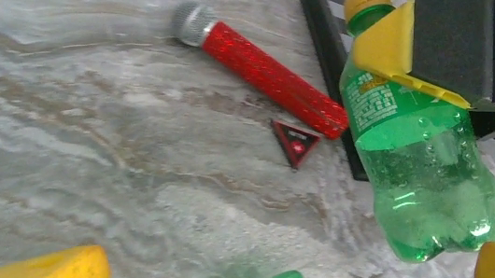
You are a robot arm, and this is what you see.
Prompt: Would the camera flash's light be stronger by the time it reached the red glittery microphone than at the green bottle @ (439, 201)?
Response: No.

Prompt: If you trim the photo inward from its left edge, which gets cut off first, the green bottle @ (439, 201) or the red glittery microphone?
Response: The red glittery microphone.

Prompt: Scanning the image like a line of English text, which would you come to first, the red glittery microphone or the green bottle @ (439, 201)?
Response: The red glittery microphone.

Prompt: Printing this photo line by line beginning at the top, would the red glittery microphone start printing later than the green bottle @ (439, 201)?
Response: No.

Prompt: Would the green bottle @ (439, 201) take up more of the picture if it were relocated to the red glittery microphone's position?
Response: No.

